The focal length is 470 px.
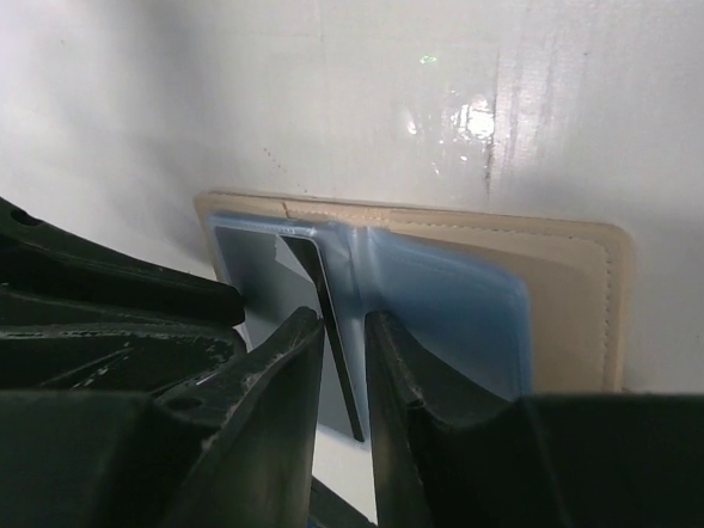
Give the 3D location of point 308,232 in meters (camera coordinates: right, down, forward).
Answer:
(-0.014, -0.010, 0.149)

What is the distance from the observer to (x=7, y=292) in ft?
0.45

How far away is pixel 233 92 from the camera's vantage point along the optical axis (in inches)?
6.03

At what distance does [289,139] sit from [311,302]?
0.06 metres

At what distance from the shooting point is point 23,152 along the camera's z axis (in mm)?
336

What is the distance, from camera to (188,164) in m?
0.19

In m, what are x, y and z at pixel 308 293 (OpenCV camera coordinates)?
(-0.015, 0.010, 0.162)

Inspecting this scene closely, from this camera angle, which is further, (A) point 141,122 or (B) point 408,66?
(A) point 141,122

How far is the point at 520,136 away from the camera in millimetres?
99

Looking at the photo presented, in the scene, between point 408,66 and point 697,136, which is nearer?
point 697,136

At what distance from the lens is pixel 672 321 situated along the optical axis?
95 mm

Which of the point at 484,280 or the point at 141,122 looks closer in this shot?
the point at 484,280

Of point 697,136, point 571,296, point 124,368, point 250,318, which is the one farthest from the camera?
point 250,318

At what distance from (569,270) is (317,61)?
3.27 inches

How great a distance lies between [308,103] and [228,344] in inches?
3.38

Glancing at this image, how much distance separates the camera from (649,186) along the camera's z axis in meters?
0.09

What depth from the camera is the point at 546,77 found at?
0.09 meters

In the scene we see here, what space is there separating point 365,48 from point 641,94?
6.2 centimetres

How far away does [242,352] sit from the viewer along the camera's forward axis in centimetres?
16.8

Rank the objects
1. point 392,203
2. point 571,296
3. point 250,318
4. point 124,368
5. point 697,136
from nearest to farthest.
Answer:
point 697,136 → point 571,296 → point 392,203 → point 124,368 → point 250,318

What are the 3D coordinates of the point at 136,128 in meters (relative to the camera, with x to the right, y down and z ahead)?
(-0.096, -0.060, 0.207)

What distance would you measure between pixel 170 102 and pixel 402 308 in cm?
12.1

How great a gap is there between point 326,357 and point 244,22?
4.42 inches
